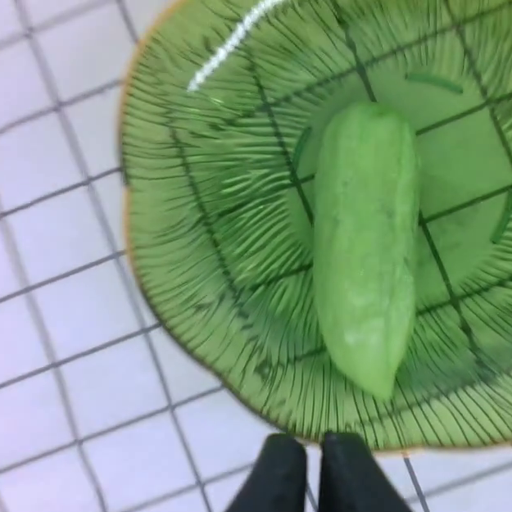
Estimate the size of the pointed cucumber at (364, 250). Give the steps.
Real span ≈ 12.1 cm
Edges: (361, 388), (368, 103)
Apparent span = √((368 − 361)² + (388 − 103)²) = 285 px
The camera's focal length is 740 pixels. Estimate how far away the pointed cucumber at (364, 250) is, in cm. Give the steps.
Depth = focal length × real span ÷ apparent span = 740 × 12.1 ÷ 285 = 31.4 cm
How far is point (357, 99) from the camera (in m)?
0.352
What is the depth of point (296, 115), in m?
0.354
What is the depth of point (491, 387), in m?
0.326
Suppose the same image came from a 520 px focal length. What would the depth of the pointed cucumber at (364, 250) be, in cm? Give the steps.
Depth = focal length × real span ÷ apparent span = 520 × 12.1 ÷ 285 = 22.1 cm
